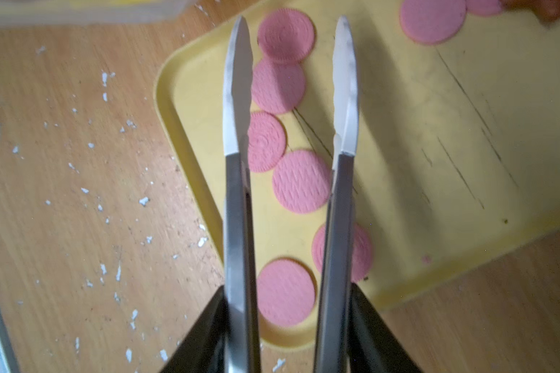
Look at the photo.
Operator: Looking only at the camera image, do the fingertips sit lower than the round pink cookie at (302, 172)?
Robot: Yes.
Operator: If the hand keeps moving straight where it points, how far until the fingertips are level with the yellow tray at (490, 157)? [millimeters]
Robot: Looks like 89 millimeters.
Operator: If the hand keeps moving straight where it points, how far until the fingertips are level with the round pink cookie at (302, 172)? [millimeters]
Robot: Looks like 94 millimeters.
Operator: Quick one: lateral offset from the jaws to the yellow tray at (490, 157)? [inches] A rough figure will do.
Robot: Maybe 6 inches right.
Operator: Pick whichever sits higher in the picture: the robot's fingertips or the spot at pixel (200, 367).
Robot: In the picture, the robot's fingertips appear higher than the spot at pixel (200, 367).
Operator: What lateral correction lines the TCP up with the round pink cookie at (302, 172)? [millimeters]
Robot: It comes to 14 millimeters right.
